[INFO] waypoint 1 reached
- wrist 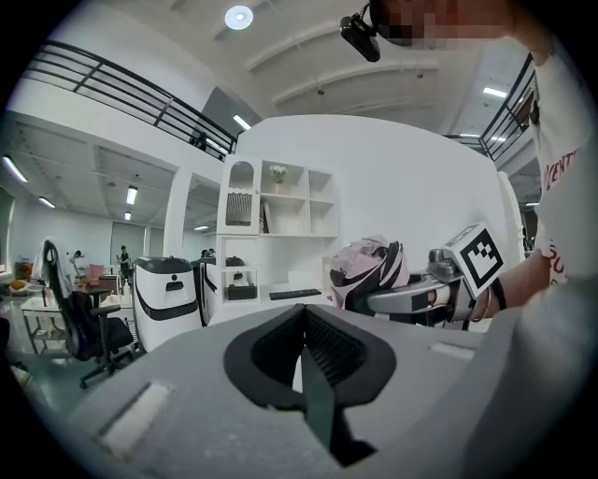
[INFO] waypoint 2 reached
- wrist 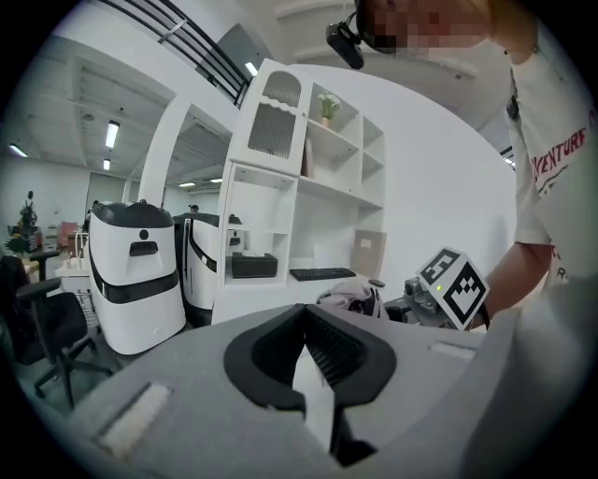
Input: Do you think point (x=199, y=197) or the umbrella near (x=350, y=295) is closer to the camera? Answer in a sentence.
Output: That's the umbrella near (x=350, y=295).
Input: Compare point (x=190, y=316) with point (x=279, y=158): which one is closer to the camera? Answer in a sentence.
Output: I'd say point (x=279, y=158).
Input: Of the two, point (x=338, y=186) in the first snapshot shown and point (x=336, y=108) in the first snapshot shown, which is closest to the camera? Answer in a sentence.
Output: Point (x=338, y=186) in the first snapshot shown is in front.
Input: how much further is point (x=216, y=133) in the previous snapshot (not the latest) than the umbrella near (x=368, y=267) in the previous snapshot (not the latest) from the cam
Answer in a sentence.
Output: My estimate is 2.04 m.
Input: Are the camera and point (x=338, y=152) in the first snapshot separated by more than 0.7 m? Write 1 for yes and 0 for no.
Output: 1
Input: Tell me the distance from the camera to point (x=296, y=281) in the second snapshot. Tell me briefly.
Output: About 0.71 m.
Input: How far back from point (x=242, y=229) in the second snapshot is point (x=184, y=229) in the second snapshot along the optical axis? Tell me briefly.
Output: Just about 0.50 m.
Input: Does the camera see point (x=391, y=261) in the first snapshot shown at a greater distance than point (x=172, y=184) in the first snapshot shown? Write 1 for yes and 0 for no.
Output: 0
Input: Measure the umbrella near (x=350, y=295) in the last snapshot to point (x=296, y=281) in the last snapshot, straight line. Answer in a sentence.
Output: My estimate is 0.58 m.
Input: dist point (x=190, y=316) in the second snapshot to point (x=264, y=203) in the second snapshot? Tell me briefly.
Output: Straight line: 1.35 m.
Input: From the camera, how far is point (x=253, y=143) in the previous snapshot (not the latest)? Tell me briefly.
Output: Roughly 2.25 m.
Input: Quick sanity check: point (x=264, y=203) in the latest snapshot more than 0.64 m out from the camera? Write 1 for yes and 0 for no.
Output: 1
